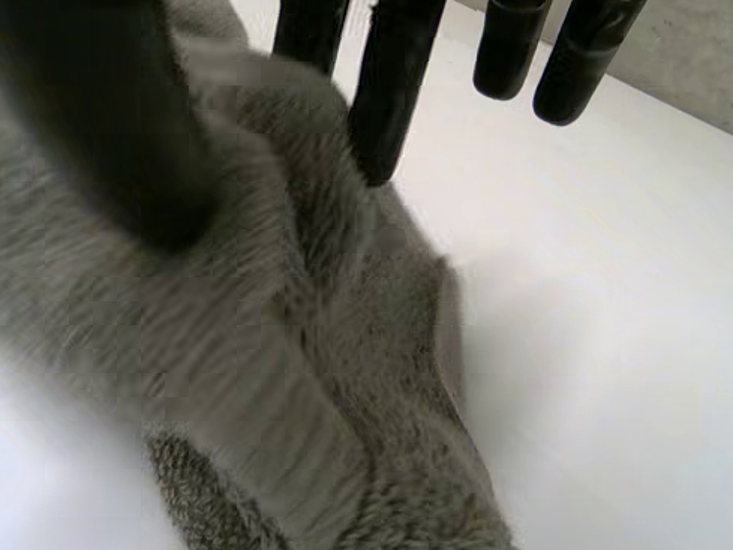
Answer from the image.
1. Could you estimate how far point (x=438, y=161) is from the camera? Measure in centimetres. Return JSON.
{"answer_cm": 39.1}
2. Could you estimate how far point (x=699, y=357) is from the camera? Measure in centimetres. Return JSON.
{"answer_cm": 31.7}
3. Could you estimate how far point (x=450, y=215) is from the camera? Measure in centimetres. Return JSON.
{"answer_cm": 35.2}
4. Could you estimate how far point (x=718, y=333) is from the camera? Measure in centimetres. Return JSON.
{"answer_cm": 33.6}
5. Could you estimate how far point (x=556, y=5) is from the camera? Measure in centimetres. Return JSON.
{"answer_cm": 65.9}
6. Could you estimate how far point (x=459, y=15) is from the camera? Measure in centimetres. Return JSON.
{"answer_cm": 65.2}
